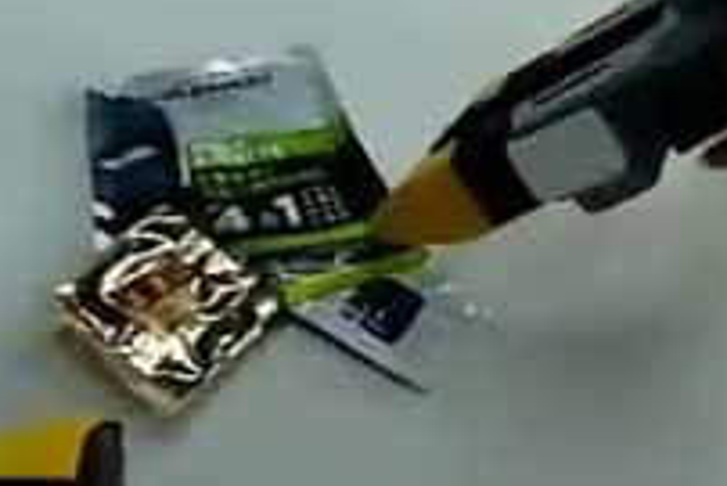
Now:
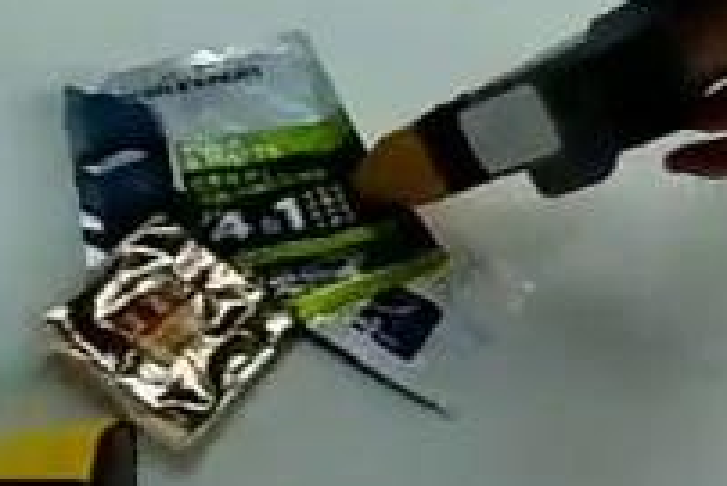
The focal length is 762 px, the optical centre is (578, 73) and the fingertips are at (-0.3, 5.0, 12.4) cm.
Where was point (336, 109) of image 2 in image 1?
[338, 115]
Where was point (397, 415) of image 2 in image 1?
[382, 395]
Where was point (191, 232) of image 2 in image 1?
[194, 221]
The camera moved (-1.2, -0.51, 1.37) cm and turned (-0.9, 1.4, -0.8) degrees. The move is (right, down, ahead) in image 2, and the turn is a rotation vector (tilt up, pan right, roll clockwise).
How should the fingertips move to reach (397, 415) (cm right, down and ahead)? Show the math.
Match in image 1: (382, 395)
Lens distortion: too large to triangulate
Depth ≈ 19.7 cm
Right of the camera ≈ -5.2 cm
Down from the camera ≈ 9.7 cm
From the fingertips = (right, down, depth) - fingertips = (-5.2, 9.7, 19.7) - (-0.3, 5.0, 12.4) = (-4.9, 4.7, 7.3) cm
Between the fingers? no
